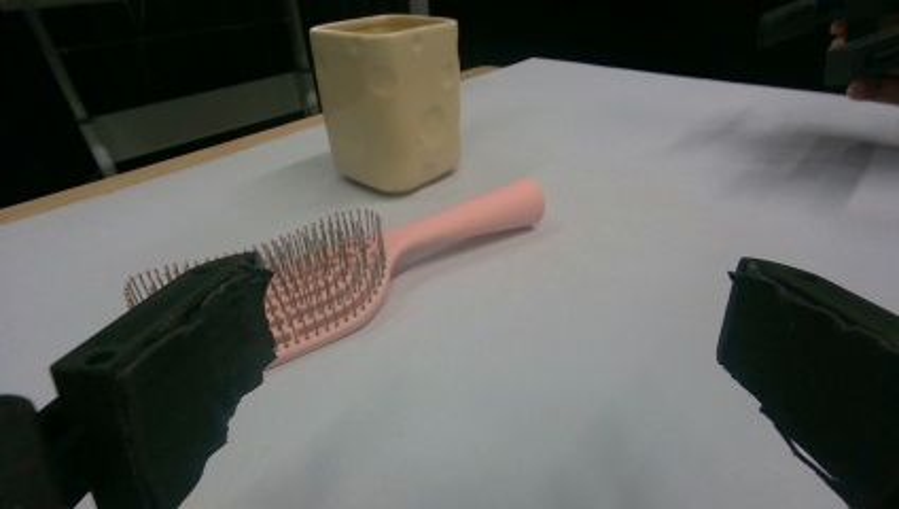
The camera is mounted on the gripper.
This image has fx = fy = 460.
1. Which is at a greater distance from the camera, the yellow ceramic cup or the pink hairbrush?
The yellow ceramic cup
